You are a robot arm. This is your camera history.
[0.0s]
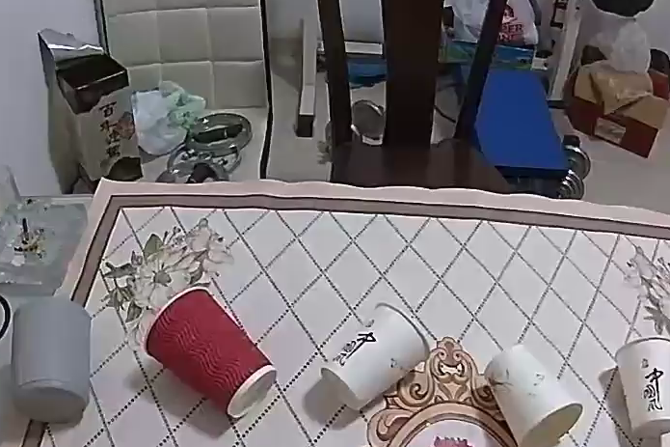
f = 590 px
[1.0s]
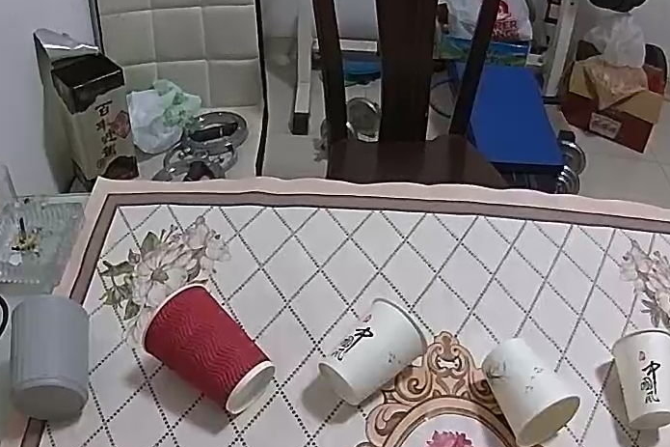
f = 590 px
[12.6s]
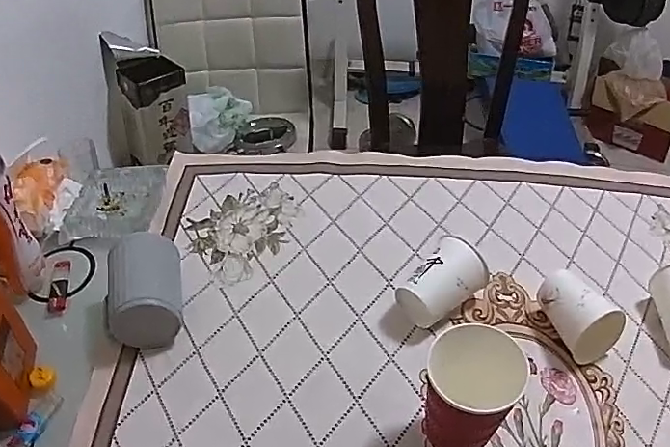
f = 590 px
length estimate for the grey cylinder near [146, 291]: 5.2 in
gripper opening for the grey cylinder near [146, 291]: 3.2 in
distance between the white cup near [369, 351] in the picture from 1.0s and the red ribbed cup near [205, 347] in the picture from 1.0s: 6.0 in
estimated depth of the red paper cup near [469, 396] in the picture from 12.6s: 17.7 in
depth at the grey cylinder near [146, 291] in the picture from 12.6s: 23.8 in
